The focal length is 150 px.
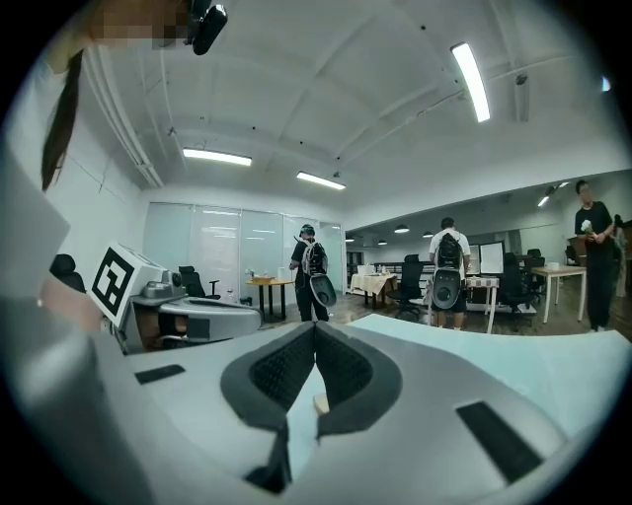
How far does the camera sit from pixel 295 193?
13.544 ft

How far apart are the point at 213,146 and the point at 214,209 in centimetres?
142.4

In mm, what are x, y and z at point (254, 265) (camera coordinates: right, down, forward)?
(-1431, 372, 3372)

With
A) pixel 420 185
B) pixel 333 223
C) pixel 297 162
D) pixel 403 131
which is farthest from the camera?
pixel 333 223

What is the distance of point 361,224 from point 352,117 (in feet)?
9.359

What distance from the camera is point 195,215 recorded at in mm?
2738

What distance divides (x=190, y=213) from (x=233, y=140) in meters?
1.815

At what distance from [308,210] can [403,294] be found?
327.0 cm

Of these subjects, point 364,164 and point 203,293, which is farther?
point 364,164

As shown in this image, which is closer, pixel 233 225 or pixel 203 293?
pixel 203 293

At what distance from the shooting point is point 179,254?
249.6 cm

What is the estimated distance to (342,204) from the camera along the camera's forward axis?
5051 millimetres

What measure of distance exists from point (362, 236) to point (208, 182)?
528.2 centimetres

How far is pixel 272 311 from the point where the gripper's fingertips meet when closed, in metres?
3.273

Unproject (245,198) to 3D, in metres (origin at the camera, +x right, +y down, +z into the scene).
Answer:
(-1.718, -1.274, 3.392)

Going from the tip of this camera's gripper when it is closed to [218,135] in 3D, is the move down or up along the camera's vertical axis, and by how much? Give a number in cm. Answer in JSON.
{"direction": "up", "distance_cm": 226.3}

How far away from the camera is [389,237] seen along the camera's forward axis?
564.0 cm

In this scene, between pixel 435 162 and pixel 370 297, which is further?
pixel 370 297

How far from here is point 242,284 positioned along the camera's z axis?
317.8cm

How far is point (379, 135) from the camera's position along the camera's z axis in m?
2.605

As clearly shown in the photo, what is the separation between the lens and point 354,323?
0.690 meters

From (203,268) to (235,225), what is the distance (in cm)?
120.8

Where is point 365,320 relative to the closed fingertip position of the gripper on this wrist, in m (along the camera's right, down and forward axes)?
(0.274, 0.314, 0.611)

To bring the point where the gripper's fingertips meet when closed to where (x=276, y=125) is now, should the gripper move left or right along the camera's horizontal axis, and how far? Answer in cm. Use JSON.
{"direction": "left", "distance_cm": 73.9}

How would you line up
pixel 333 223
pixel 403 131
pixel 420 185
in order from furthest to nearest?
pixel 333 223 > pixel 420 185 > pixel 403 131

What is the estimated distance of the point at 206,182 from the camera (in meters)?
2.897

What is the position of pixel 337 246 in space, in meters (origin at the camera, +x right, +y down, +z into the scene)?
(0.732, -0.132, 4.833)
